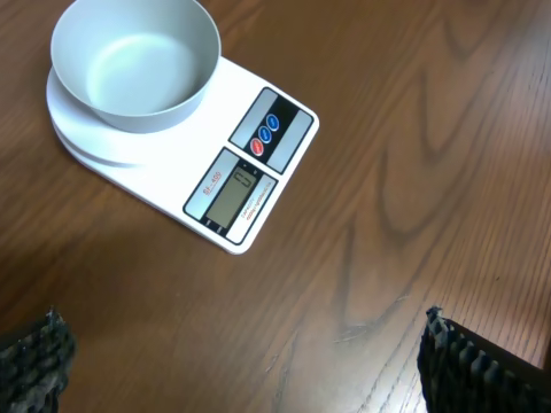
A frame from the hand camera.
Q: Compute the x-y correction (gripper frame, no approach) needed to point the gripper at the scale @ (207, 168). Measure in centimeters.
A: The in-plane displacement from the gripper axis to the scale @ (207, 168) amounts to 3.5 cm to the left and 3.6 cm down.
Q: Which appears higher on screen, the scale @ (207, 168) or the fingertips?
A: In the picture, the scale @ (207, 168) appears higher than the fingertips.
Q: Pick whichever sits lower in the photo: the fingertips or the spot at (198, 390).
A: In the photo, the spot at (198, 390) appears lower than the fingertips.
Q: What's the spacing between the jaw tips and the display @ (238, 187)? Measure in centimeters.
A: It measures 22.3 cm.
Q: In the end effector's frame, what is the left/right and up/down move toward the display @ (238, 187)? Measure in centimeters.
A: The gripper should go 1.0 cm to the left and 5.1 cm down.
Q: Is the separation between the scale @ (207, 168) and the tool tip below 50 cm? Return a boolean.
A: true
